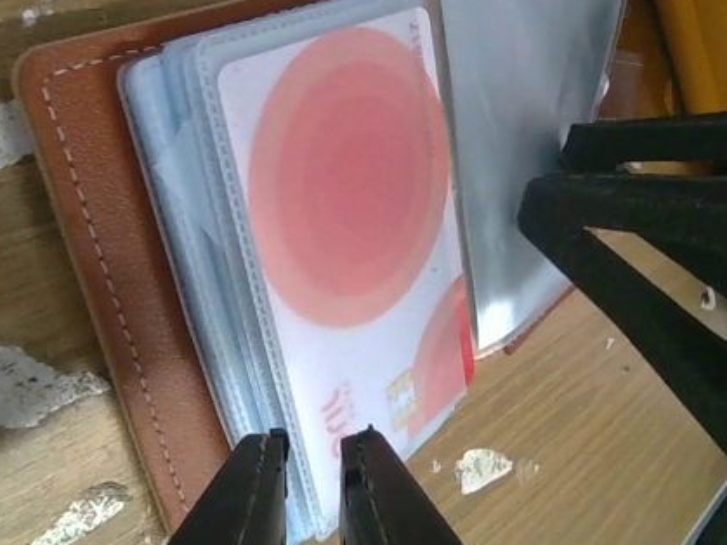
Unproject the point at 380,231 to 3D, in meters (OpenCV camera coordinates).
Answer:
(0.003, -0.008, 0.131)

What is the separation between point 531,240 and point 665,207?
0.04 meters

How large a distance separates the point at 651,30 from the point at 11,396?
0.734ft

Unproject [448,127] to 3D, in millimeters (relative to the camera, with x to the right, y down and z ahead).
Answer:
(18, -31, 146)

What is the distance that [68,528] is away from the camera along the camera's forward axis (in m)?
0.11

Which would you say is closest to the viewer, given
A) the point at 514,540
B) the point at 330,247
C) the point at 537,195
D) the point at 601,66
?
the point at 330,247

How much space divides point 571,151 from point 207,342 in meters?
0.12

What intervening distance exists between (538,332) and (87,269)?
0.14 meters

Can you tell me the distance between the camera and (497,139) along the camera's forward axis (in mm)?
162

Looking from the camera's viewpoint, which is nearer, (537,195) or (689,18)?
(537,195)

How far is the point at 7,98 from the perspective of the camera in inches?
3.52

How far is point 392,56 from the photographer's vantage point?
0.411 feet

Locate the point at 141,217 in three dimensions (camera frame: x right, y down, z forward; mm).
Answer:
(-35, -9, 105)

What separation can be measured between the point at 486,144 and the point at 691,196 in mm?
44

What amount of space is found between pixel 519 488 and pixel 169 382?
138 mm

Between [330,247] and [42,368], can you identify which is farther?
[330,247]

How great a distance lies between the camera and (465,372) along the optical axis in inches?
6.41

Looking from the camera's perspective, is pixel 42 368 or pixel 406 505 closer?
pixel 406 505

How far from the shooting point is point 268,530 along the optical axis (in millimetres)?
80

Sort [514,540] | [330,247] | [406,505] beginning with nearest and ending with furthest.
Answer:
1. [406,505]
2. [330,247]
3. [514,540]

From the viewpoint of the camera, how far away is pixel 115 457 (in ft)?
0.37

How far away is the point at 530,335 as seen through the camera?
0.21 m

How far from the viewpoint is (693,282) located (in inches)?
11.75
